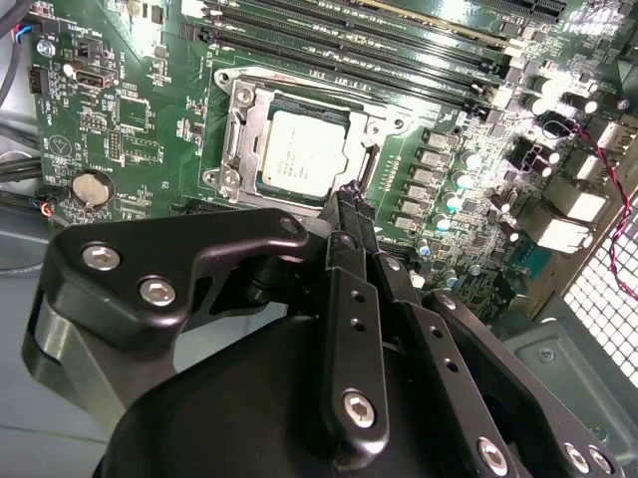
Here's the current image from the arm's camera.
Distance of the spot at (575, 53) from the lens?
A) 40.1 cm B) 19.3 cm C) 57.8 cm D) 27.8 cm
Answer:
B)
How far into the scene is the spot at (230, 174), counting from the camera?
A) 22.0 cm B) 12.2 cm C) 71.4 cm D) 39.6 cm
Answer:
A)
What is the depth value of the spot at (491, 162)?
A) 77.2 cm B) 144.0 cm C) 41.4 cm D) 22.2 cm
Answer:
D)
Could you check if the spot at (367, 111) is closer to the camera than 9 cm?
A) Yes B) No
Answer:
B)
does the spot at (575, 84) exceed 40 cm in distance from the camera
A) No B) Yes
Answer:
A)
